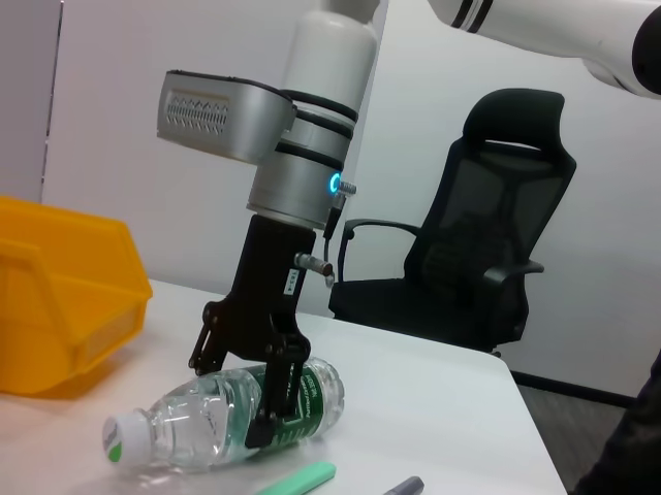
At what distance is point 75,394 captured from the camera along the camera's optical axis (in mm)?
490

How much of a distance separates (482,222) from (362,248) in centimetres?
68.2

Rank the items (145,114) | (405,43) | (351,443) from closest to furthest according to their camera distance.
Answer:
(351,443), (145,114), (405,43)

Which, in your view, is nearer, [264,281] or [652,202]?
[264,281]

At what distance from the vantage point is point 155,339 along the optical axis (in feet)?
2.051

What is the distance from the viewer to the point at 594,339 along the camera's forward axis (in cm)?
282.1

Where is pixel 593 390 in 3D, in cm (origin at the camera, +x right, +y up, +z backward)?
(122.0, -63.6, -287.4)

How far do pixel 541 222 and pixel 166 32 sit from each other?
62.85 inches

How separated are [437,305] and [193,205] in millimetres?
1414

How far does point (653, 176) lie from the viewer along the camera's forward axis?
2631 millimetres

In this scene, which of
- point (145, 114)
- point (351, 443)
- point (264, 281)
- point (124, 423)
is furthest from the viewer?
point (145, 114)

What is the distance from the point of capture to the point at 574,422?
8.766 ft

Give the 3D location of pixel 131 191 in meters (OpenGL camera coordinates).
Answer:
(-0.252, 0.078, -0.832)

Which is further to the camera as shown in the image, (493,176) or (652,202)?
(652,202)

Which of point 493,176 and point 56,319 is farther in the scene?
point 493,176

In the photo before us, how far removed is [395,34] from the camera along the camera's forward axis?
8.382 feet

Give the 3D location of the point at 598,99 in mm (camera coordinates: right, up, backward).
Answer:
(1115, 613, -2577)

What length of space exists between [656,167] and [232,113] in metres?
2.692

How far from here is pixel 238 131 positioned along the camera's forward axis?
0.353 meters

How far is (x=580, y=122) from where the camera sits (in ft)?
8.536

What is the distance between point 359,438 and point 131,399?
0.183 meters

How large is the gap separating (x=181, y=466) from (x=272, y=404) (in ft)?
0.218

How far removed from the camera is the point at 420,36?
8.374ft
